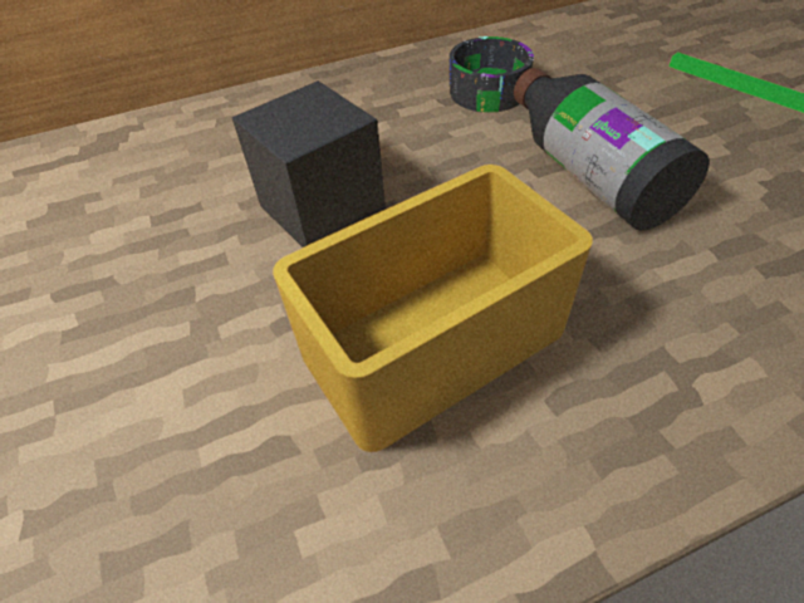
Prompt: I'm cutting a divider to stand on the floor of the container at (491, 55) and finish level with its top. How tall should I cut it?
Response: 2.8 cm

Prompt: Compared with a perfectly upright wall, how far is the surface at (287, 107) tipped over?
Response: 90 deg

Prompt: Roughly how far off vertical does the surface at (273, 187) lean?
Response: 0 deg

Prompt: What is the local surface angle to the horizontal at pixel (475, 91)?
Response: 88 deg

